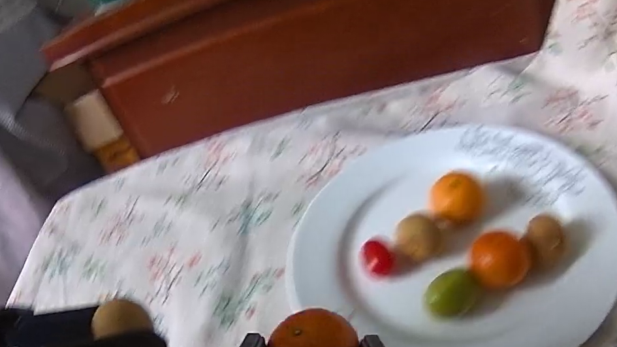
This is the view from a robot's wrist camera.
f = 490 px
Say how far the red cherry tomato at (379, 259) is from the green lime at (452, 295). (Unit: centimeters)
5cm.

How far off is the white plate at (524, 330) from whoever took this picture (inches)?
9in.

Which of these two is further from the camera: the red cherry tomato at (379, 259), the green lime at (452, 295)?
The red cherry tomato.

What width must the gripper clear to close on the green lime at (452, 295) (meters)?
0.03m.

